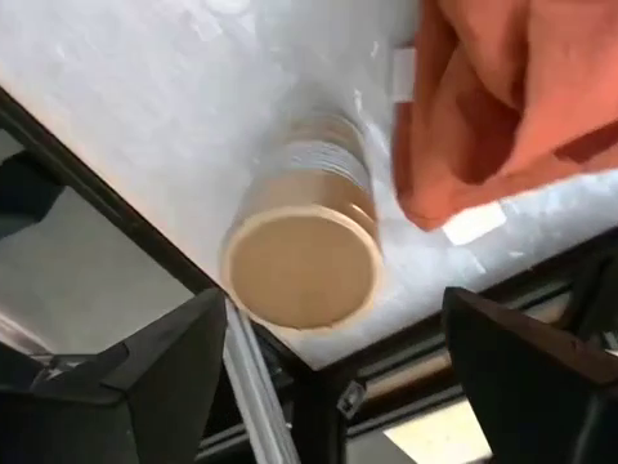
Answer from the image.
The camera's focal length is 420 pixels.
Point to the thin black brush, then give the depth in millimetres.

Not in this picture

